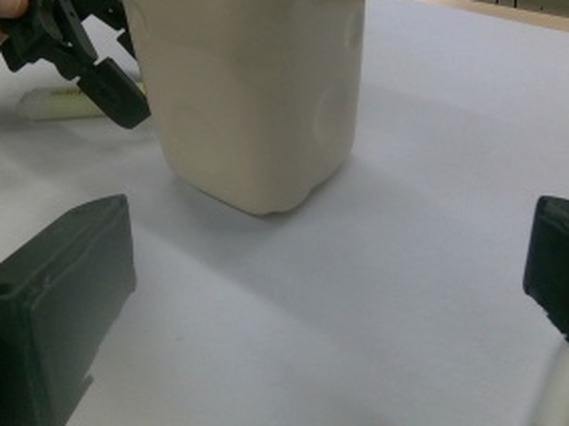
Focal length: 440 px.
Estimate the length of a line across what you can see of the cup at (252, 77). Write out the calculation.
True size ~ 9.3 cm
Edge pixels: (144, 77), (358, 77)
Size in the image = 358 - 144 = 214 px
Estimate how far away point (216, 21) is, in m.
0.14
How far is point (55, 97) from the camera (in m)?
0.28
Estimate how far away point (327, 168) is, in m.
0.21
